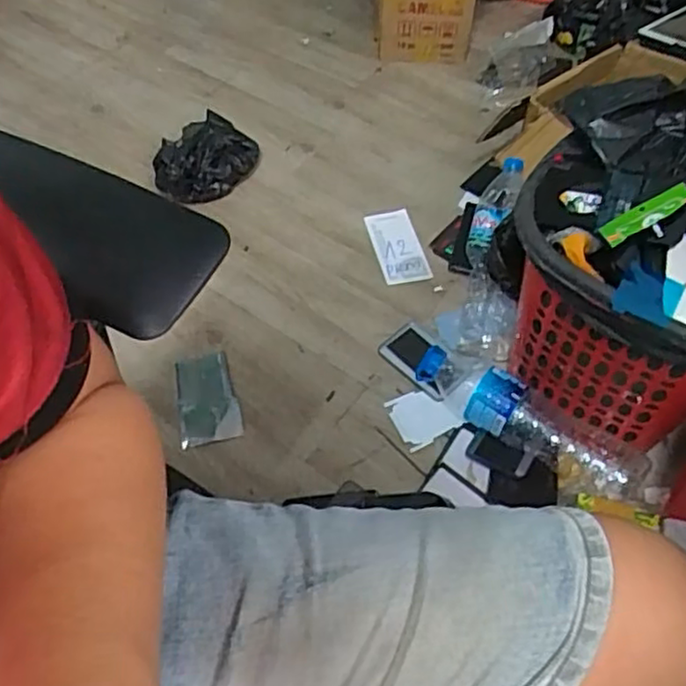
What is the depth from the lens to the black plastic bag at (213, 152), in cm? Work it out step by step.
Edges: (162, 194), (238, 129)
Real size parallel to the image plane ≈ 19.1 cm
Apparent size = √((238 − 162)² + (194 − 129)²) = 100 px
Focal length ≈ 700 px
Depth = focal length × real size ÷ apparent size = 700 × 19.1 ÷ 100 = 133.7 cm
